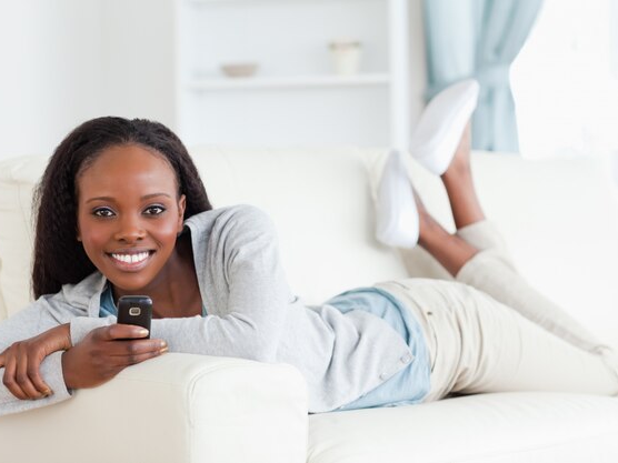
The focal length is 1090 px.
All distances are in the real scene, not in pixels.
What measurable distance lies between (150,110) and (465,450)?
3.02 metres

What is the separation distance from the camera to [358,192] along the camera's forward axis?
252 centimetres

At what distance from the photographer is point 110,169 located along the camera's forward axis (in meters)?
1.68

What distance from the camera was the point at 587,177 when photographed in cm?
292

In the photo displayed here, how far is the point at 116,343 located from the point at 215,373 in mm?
158

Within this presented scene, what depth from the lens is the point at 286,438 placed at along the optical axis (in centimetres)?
138

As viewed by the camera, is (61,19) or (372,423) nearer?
(372,423)

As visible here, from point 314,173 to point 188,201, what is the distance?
2.20ft

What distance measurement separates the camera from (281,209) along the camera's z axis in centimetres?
236

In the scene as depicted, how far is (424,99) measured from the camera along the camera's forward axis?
4.31 m

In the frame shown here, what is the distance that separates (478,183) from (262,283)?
3.95 ft

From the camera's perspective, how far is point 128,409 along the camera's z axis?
1.35 metres

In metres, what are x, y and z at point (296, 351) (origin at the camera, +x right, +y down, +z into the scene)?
(-0.02, 0.20, 1.82)

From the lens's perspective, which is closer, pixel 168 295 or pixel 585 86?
pixel 168 295

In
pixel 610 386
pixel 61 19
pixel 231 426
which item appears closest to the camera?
pixel 231 426

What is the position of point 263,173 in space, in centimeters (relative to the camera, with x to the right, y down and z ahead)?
(-10, -13, 240)

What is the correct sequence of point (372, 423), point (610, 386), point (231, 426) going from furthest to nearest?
point (610, 386) → point (372, 423) → point (231, 426)

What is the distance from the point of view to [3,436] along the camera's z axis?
1554mm

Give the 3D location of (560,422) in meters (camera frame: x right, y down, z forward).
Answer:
(0.42, 0.32, 1.83)

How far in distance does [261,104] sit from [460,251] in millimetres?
1907

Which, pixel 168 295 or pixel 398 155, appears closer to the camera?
pixel 168 295

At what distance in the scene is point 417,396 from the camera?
6.51 feet

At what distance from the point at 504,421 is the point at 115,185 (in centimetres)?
73
